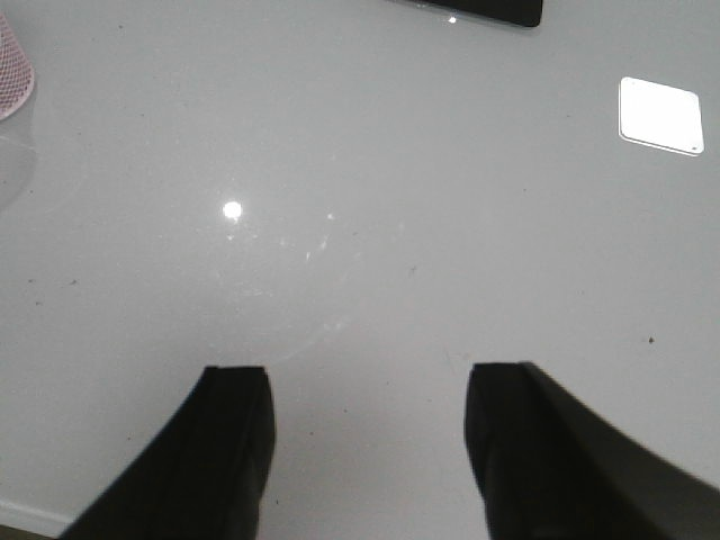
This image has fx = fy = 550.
closer to camera (the spot at pixel [457, 471] vs the spot at pixel [689, 96]): the spot at pixel [457, 471]
depth to the spot at pixel [279, 362]: 12.3 in
deeper of the spot at pixel [379, 507] and the spot at pixel [518, 66]: the spot at pixel [518, 66]
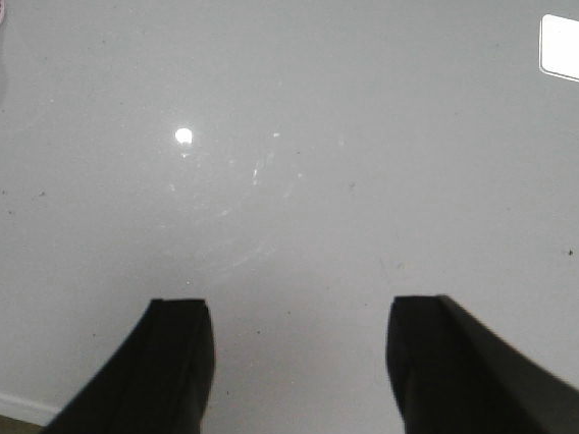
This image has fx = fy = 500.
closer to camera (the spot at pixel [569, 134] vs the spot at pixel [536, 322]): the spot at pixel [536, 322]
depth to the spot at pixel [428, 75]: 15.4 in
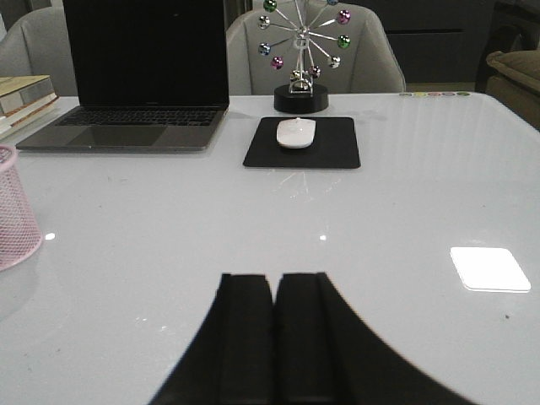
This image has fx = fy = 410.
closer to camera (the spot at pixel [279, 137] vs the spot at pixel [159, 361]): the spot at pixel [159, 361]
depth to the spot at pixel [116, 358]: 12.1 in
